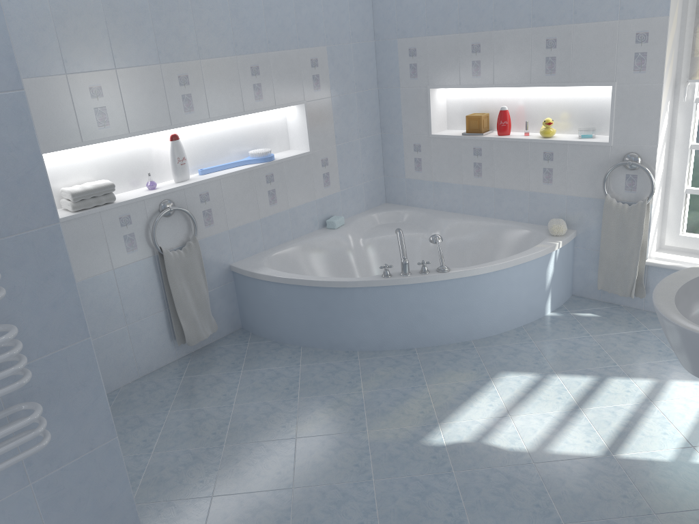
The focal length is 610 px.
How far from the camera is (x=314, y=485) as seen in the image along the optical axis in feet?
8.19

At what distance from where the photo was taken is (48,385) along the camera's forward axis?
1618mm

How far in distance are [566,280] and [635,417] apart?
1259 mm

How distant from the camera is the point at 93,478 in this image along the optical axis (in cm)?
176

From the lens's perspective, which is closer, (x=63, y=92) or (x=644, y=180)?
(x=63, y=92)

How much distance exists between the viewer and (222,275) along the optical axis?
3.76 m

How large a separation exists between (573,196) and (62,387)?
10.2ft

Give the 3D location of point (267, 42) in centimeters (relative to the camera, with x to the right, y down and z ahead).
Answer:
(-50, -134, 370)

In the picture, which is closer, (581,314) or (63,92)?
(63,92)

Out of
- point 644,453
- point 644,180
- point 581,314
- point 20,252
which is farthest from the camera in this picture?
point 581,314

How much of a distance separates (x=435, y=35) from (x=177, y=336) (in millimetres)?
2561

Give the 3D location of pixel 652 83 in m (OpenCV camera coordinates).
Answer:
(1.63, -0.96, 3.25)

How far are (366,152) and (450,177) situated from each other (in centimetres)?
67

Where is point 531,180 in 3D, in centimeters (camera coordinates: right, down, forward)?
(118, -53, 391)

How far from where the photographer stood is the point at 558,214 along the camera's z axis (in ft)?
12.7

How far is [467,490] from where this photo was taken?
7.84 feet

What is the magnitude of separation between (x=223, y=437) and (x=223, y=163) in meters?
1.77

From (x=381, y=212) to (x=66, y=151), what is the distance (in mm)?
2269

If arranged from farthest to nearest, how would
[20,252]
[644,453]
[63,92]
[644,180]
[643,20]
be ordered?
[644,180] → [643,20] → [63,92] → [644,453] → [20,252]

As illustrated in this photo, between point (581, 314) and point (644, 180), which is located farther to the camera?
point (581, 314)

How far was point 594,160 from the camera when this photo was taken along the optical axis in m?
3.60

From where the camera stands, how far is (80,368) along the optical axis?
1.68 meters

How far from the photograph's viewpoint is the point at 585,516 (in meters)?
2.21
